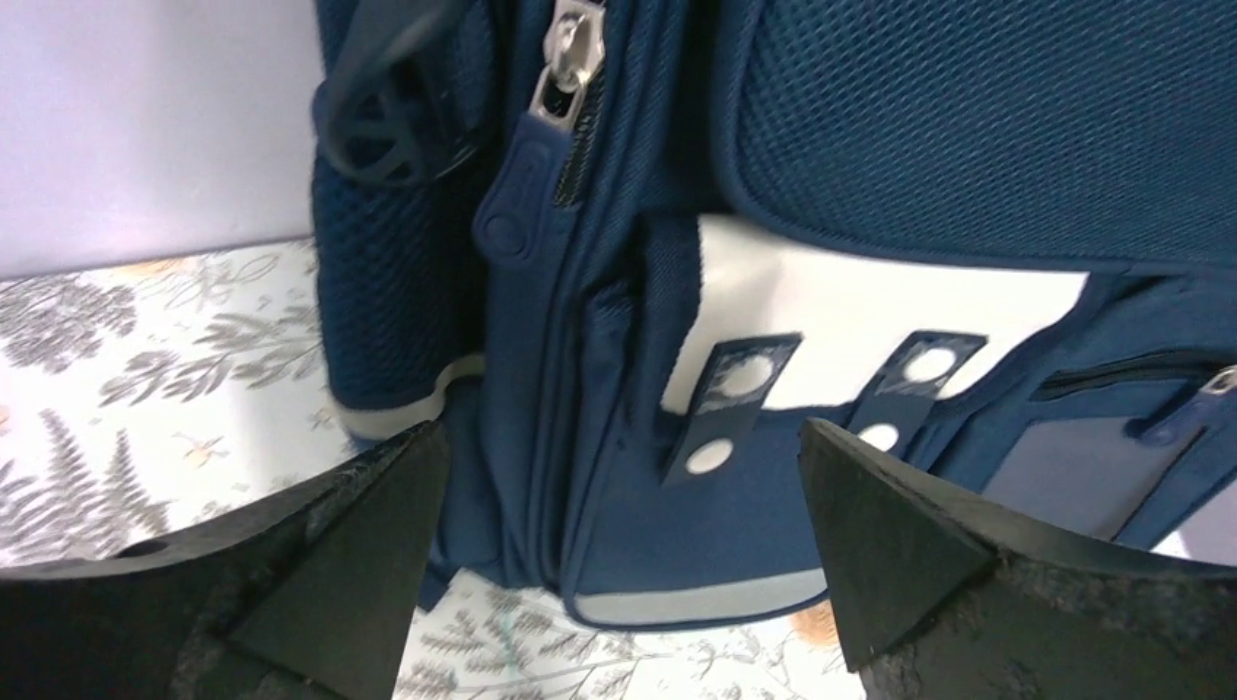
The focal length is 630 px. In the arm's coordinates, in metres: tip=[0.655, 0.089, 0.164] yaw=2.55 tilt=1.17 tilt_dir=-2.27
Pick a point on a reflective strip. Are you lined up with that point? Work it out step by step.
Reflective strip: at (757, 597)
Going straight down, the gripper lands at: (605, 445)
Gap right in the image ≈ 0.079 m
Gap up in the image ≈ -0.047 m
Image right, in the arm's axes = (cos(yaw), sin(yaw)) = (cos(2.55), sin(2.55)) = (-0.830, 0.558)
Image up, in the arm's axes = (-sin(yaw), cos(yaw)) = (-0.558, -0.830)
Move = gap right * image right + gap up * image up = 0.079 * (-0.830, 0.558) + (-0.047) * (-0.558, -0.830) = (-0.039, 0.083) m
Goal = tip + move = (0.655, 0.089) + (-0.039, 0.083) = (0.616, 0.172) m
Length of the move = sqrt((-0.039)^2 + 0.083^2) = 0.092 m
Lined up (within 0.02 m)? 0.092 >= 0.02, so no
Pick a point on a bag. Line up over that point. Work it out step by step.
Bag: at (706, 222)
Going straight down, the gripper lands at: (605, 445)
Gap right in the image ≈ 0.011 m
Gap up in the image ≈ 0.040 m
Image right, in the arm's axes = (cos(yaw), sin(yaw)) = (cos(2.55), sin(2.55)) = (-0.830, 0.558)
Image up, in the arm's axes = (-sin(yaw), cos(yaw)) = (-0.558, -0.830)
Move = gap right * image right + gap up * image up = 0.011 * (-0.830, 0.558) + 0.040 * (-0.558, -0.830) = (-0.031, -0.027) m
Goal = tip + move = (0.655, 0.089) + (-0.031, -0.027) = (0.624, 0.062) m
Length of the move = sqrt((-0.031)^2 + (-0.027)^2) = 0.041 m
Lined up already (within 0.02 m)? 0.041 >= 0.02, so no
